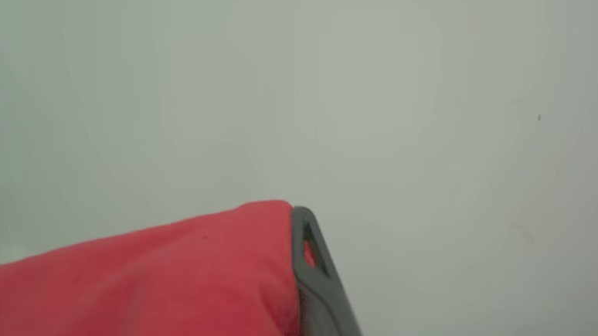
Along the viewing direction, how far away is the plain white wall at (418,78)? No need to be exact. 537 mm.
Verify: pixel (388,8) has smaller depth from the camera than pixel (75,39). Yes.
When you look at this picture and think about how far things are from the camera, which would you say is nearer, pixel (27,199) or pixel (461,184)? Pixel (461,184).
